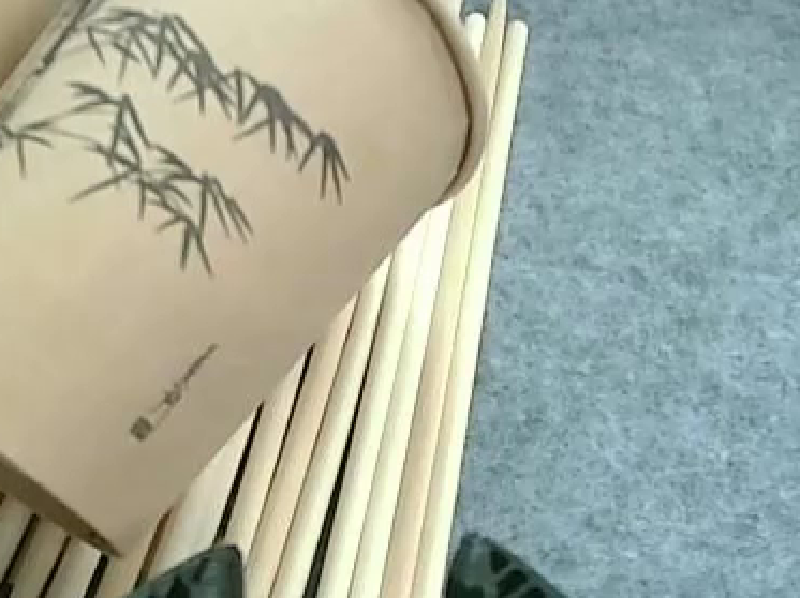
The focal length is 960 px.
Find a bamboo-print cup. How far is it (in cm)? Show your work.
Pixel: (239, 114)
Edge pixels: (13, 78), (335, 309)
Size in the image = √((335 - 13)² + (309 - 78)²) = 396 px
Actual size ≈ 5.5 cm
Distance from the camera = focal length × actual size / size in the image = 960 × 5.5 / 396 = 13.3 cm
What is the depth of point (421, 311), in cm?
19.3
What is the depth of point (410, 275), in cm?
19.5
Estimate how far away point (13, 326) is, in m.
0.118
